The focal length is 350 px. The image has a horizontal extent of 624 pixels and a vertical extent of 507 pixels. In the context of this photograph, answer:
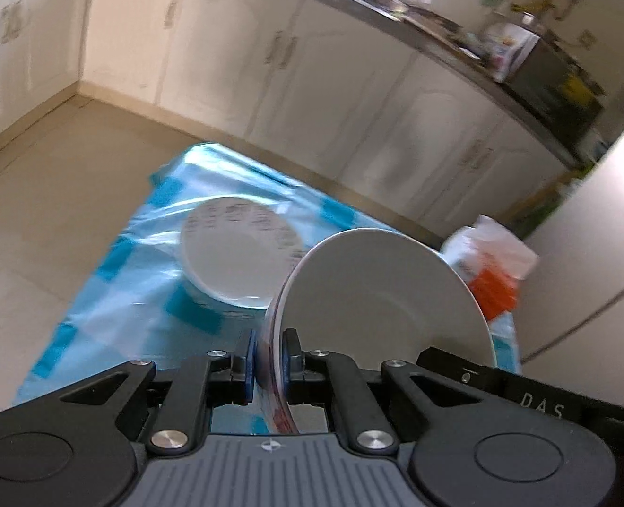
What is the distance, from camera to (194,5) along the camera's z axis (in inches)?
33.91

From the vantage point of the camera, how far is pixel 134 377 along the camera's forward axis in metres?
0.076

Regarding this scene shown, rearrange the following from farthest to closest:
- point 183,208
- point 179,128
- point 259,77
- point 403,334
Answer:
point 179,128
point 259,77
point 183,208
point 403,334

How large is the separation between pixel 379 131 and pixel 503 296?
0.833 meters

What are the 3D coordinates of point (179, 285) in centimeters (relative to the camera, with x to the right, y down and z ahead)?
(-12.2, 2.9, 31.5)

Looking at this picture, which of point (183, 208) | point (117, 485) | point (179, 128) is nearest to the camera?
point (117, 485)

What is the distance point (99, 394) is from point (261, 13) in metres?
1.106

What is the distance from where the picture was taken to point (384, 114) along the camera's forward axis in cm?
109.0

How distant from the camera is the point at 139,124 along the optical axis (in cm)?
119.3

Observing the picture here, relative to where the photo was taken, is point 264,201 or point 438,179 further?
point 438,179

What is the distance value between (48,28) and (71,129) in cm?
41.6

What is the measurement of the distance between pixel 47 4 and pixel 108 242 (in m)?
0.806

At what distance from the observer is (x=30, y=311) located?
656 millimetres

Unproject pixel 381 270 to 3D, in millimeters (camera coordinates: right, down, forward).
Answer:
(39, 9, 195)

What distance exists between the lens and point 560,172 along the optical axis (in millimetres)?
1096

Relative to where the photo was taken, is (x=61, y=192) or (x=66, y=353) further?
(x=61, y=192)

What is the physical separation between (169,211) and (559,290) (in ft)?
2.904

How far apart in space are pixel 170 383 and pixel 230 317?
0.244 meters

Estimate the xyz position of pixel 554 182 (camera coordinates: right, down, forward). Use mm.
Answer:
(939, -269, 1118)

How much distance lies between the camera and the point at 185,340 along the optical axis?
11.24 inches

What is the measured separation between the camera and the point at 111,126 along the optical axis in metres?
1.127

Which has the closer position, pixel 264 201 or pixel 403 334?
pixel 403 334

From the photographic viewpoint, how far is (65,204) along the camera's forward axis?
864mm
